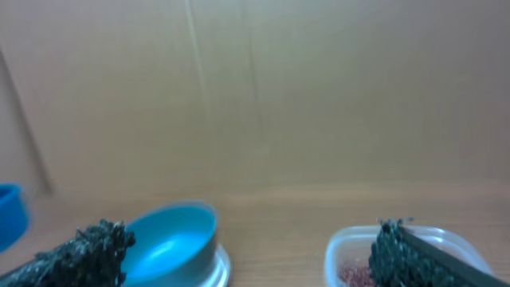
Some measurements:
left or right for the bowl located at 13,214
Left
How far away along the pointing direction is the bowl located at 13,214 from the gripper fingertips, in mm? A rough figure will do. Don't use digits.
One hundred eighteen millimetres
